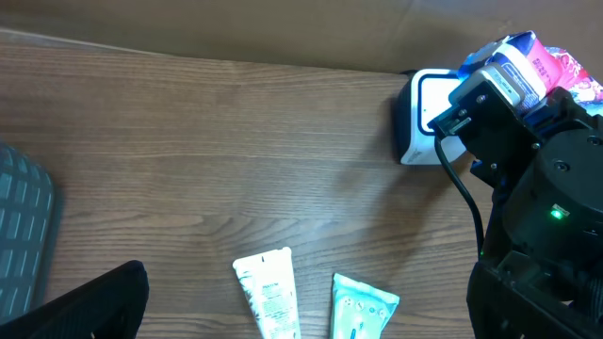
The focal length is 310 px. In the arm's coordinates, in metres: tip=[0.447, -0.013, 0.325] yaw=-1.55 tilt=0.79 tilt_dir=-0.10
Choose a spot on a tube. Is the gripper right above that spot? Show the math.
Tube: pixel (265, 269)
Spot straight below the gripper: (269, 274)
Error right in the image ≈ -0.006 m
Error up in the image ≈ 0.006 m
Image right, in the arm's axes = (cos(yaw), sin(yaw)) = (cos(-1.55), sin(-1.55)) = (0.021, -1.000)
Image up, in the arm's axes = (-sin(yaw), cos(yaw)) = (1.000, 0.021)
Move = error right * image right + error up * image up = -0.006 * (0.021, -1.000) + 0.006 * (1.000, 0.021) = (0.006, 0.006) m
Goal = tip + move = (0.447, -0.013) + (0.006, 0.006) = (0.453, -0.007) m
Length of the move = sqrt(0.006^2 + 0.006^2) = 0.008 m
Lined up (within 0.02 m)? 0.008 < 0.02, so yes
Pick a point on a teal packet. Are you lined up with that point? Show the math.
Teal packet: pixel (365, 305)
Spot straight below the gripper: (269, 274)
Error right in the image ≈ 0.122 m
Error up in the image ≈ -0.037 m
Image right, in the arm's axes = (cos(yaw), sin(yaw)) = (cos(-1.55), sin(-1.55)) = (0.021, -1.000)
Image up, in the arm's axes = (-sin(yaw), cos(yaw)) = (1.000, 0.021)
Move = error right * image right + error up * image up = 0.122 * (0.021, -1.000) + (-0.037) * (1.000, 0.021) = (-0.034, -0.123) m
Goal = tip + move = (0.447, -0.013) + (-0.034, -0.123) = (0.413, -0.136) m
Length of the move = sqrt((-0.034)^2 + (-0.123)^2) = 0.128 m
Lined up (within 0.02 m)? 0.128 >= 0.02, so no
